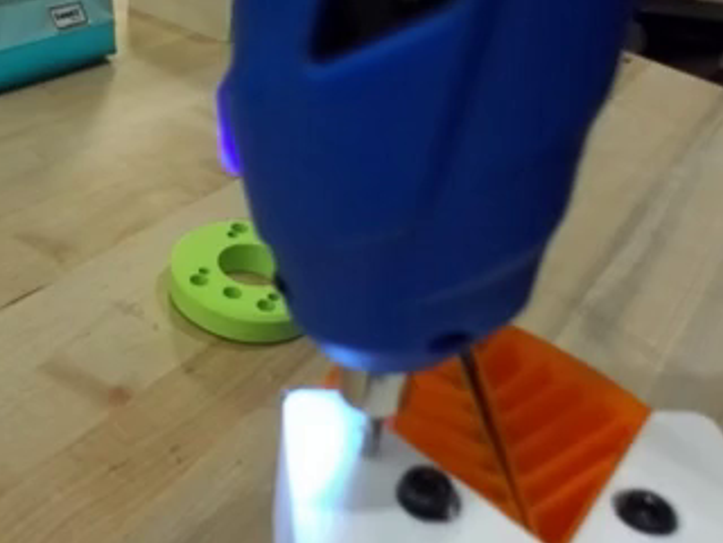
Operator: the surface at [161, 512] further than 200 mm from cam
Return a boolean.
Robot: True
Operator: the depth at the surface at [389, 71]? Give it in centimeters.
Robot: 7.7 cm.
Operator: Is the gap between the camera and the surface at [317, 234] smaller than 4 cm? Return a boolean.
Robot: False
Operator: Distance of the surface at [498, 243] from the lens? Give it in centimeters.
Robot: 8.9 cm.
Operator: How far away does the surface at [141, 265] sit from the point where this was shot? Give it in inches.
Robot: 17.9 in.
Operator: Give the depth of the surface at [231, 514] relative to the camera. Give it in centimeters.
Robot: 33.7 cm.
